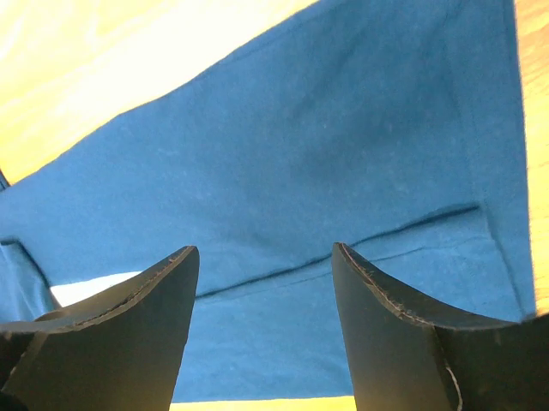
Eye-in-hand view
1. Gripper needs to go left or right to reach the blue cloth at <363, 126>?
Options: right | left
right
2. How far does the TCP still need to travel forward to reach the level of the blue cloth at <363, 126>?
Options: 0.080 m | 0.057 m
0.080 m
